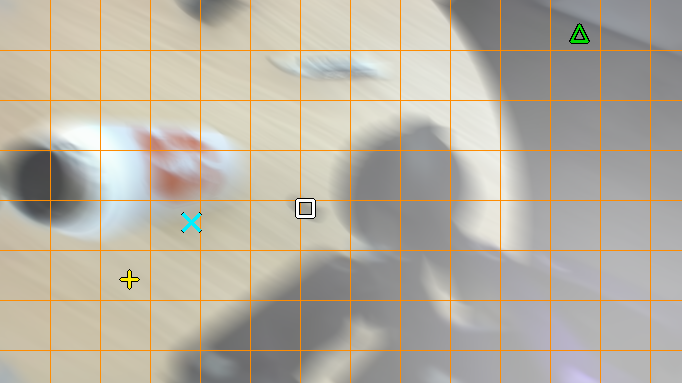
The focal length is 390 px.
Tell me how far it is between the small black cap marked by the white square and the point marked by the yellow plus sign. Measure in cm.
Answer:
Close to 27.5cm.
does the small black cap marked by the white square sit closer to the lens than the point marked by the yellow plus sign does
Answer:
Yes.
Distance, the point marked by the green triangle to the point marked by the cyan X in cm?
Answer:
Estimated: 113.9cm.
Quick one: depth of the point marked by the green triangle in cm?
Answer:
Its depth is about 108.6cm.
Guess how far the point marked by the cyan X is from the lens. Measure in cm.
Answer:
50.2cm, roughly.
